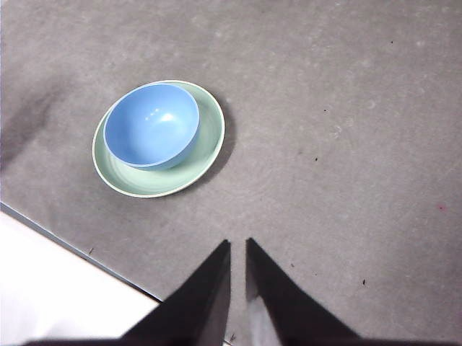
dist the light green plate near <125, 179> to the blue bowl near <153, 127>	0.089 m
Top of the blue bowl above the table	0.057 m
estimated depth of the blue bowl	0.492 m
